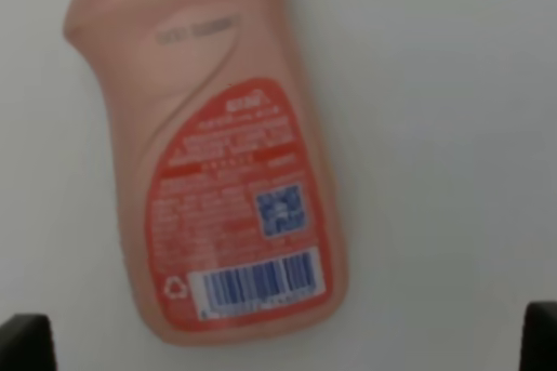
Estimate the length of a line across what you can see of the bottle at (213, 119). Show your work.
Physical size ~ 4.8 cm
Endpoints: (112, 142), (309, 98)
Apparent size = sqrt((309 - 112)**2 + (142 - 98)**2) = 202 px
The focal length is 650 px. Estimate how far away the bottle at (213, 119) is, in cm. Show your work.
Depth = focal length * physical size / apparent size = 650 * 4.8 / 202 = 15.4 cm
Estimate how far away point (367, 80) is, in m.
0.175
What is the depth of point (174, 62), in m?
0.145
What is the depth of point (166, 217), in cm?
15.1
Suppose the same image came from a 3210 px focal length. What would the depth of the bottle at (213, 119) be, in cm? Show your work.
Depth = focal length * physical size / apparent size = 3210 * 4.8 / 202 = 76.3 cm
